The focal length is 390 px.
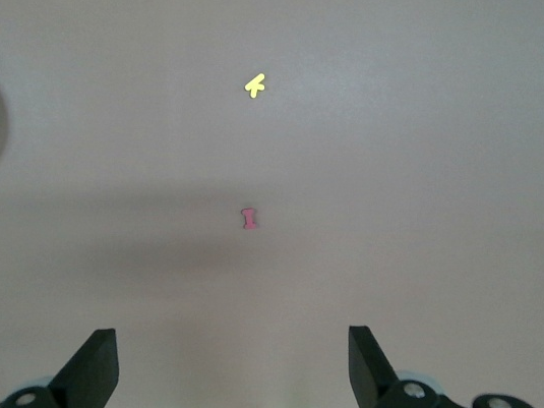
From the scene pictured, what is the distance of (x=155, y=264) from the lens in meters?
0.631

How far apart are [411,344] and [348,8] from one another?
54.4 centimetres

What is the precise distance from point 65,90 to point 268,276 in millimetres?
425

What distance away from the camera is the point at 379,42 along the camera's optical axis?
22.57 inches

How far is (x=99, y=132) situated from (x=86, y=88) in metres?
0.068

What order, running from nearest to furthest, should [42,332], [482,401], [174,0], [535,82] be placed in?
1. [482,401]
2. [174,0]
3. [535,82]
4. [42,332]

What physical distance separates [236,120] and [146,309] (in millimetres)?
342

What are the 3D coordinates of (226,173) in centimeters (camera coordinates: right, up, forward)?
(-7.1, 4.7, 60.4)

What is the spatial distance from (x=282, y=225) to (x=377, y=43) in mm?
308

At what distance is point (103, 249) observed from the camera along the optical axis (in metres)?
0.624

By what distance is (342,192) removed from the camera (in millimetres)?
616

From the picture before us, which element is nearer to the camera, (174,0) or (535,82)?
(174,0)

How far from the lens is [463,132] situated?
0.603m

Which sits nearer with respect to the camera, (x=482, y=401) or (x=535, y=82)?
(x=482, y=401)

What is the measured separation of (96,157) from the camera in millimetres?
594

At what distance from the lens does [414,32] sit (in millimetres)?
572

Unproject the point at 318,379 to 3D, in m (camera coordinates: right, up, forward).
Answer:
(0.079, -0.298, 0.681)

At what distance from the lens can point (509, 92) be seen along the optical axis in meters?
0.593

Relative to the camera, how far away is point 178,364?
66.8 centimetres

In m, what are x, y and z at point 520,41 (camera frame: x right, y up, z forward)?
(0.365, 0.240, 0.578)

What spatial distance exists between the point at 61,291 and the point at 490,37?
775 millimetres

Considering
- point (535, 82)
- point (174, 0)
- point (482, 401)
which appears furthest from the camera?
point (535, 82)

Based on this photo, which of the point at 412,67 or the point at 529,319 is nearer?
the point at 412,67
